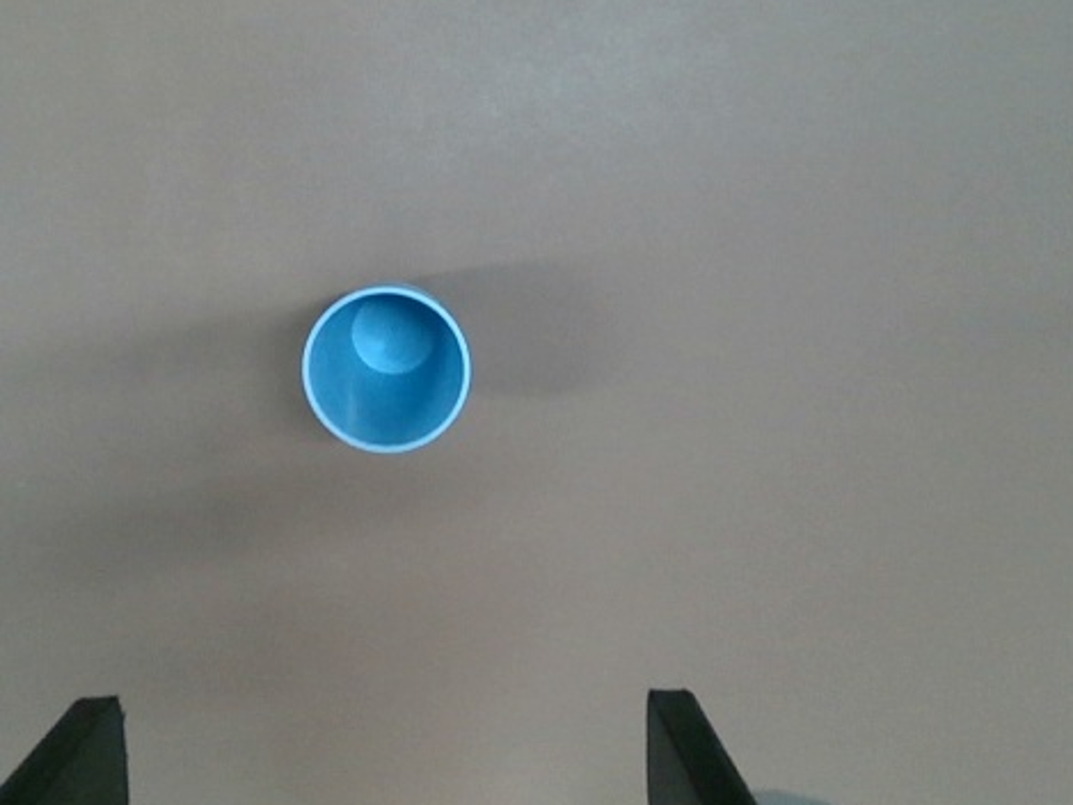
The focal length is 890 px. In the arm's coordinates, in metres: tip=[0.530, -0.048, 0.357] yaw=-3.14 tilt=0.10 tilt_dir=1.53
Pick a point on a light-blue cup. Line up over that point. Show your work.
Light-blue cup: at (385, 357)
Spot straight below the gripper: (422, 357)
Error right in the image ≈ -0.021 m
Error up in the image ≈ -0.001 m
Image right, in the arm's axes = (cos(yaw), sin(yaw)) = (cos(-3.14), sin(-3.14)) = (-1.000, -0.002)
Image up, in the arm's axes = (-sin(yaw), cos(yaw)) = (0.002, -1.000)
Move = error right × image right + error up × image up = -0.021 × (-1.000, -0.002) + (-0.001) × (0.002, -1.000) = (0.021, 0.001) m
New position = tip + move = (0.530, -0.048) + (0.021, 0.001) = (0.551, -0.047) m
Distance to move = √(0.021² + 0.001²) = 0.021 m
Lined up already (within 0.02 m)? 0.021 ≥ 0.02, so no
